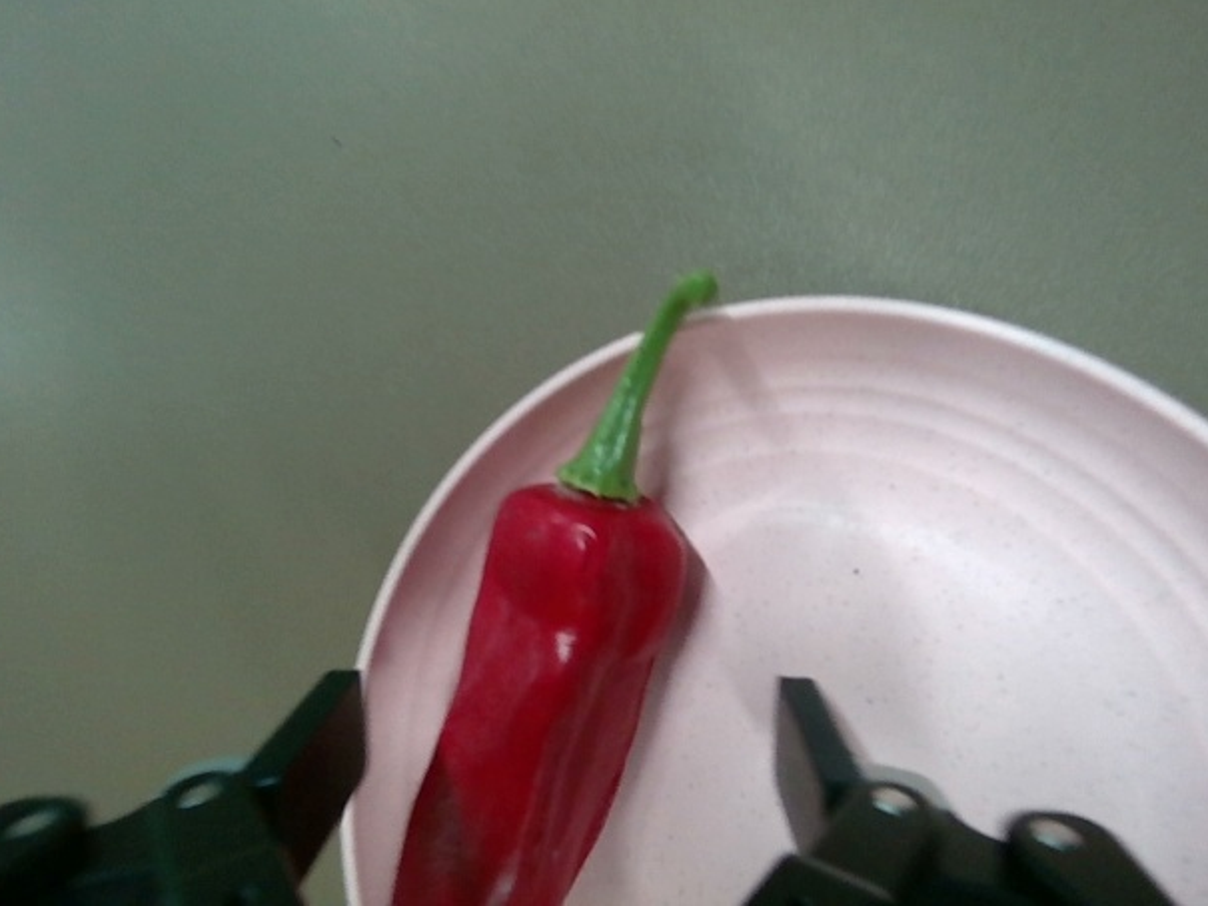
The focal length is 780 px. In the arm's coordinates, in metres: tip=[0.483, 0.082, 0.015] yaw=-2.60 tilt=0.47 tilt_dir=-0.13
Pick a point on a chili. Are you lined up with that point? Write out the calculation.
Chili: pixel (566, 647)
Spot straight below the gripper: (570, 728)
Gap right in the picture ≈ 0.011 m
Gap up in the picture ≈ 0.018 m
Picture right, in the arm's axes = (cos(yaw), sin(yaw)) = (cos(-2.60), sin(-2.60)) = (-0.857, -0.516)
Picture up, in the arm's axes = (-sin(yaw), cos(yaw)) = (0.516, -0.857)
Move = gap right * picture right + gap up * picture up = 0.011 * (-0.857, -0.516) + 0.018 * (0.516, -0.857) = (0.000, -0.021) m
Target = tip + move = (0.483, 0.082) + (0.000, -0.021) = (0.483, 0.061) m
Length of the move = sqrt(0.000^2 + (-0.021)^2) = 0.021 m
Lined up (within 0.02 m)? 0.021 >= 0.02, so no
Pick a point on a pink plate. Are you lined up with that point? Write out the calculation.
Pink plate: pixel (971, 547)
Spot straight below the gripper: (570, 728)
Gap right in the picture ≈ 0.083 m
Gap up in the picture ≈ 0.034 m
Picture right, in the arm's axes = (cos(yaw), sin(yaw)) = (cos(-2.60), sin(-2.60)) = (-0.857, -0.516)
Picture up, in the arm's axes = (-sin(yaw), cos(yaw)) = (0.516, -0.857)
Move = gap right * picture right + gap up * picture up = 0.083 * (-0.857, -0.516) + 0.034 * (0.516, -0.857) = (-0.054, -0.072) m
Target = tip + move = (0.483, 0.082) + (-0.054, -0.072) = (0.429, 0.010) m
Length of the move = sqrt((-0.054)^2 + (-0.072)^2) = 0.090 m
Lined up (within 0.02 m)? 0.090 >= 0.02, so no
